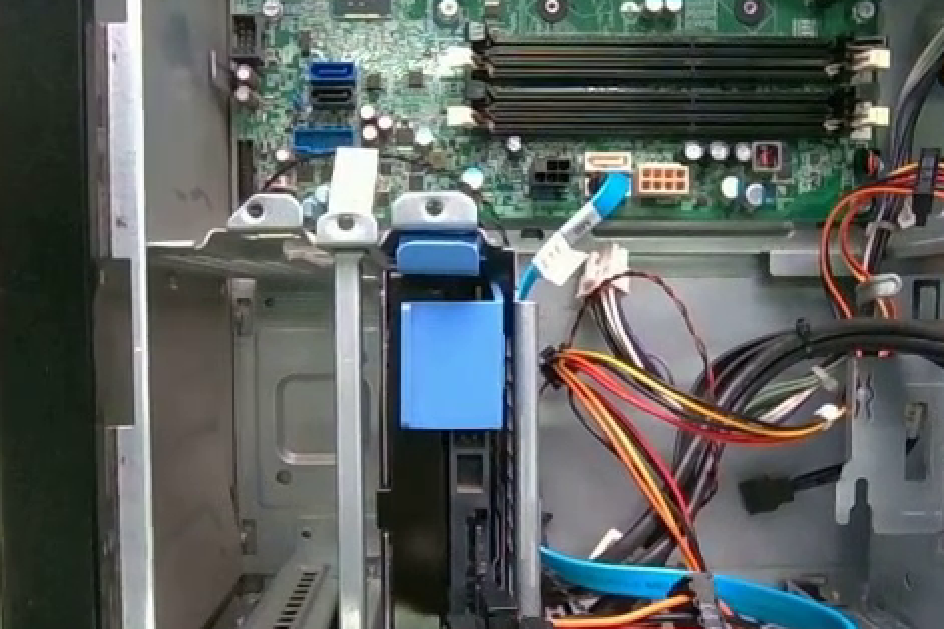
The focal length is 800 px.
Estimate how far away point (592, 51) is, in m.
0.295
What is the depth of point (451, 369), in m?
0.163
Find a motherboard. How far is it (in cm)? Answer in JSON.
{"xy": [526, 25], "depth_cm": 29.9}
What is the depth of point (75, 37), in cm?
14.3
